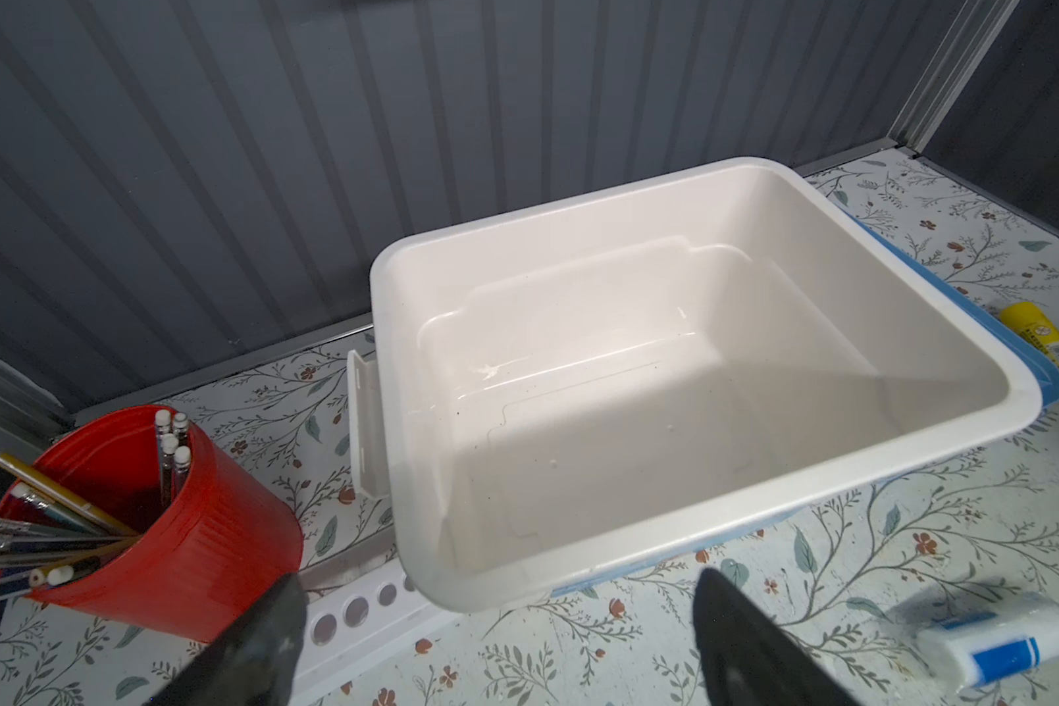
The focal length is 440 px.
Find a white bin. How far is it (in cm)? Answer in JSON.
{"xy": [665, 357], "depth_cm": 44.8}
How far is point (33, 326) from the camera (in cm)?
42.4
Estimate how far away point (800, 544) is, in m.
0.343
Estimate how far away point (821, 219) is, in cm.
30.9
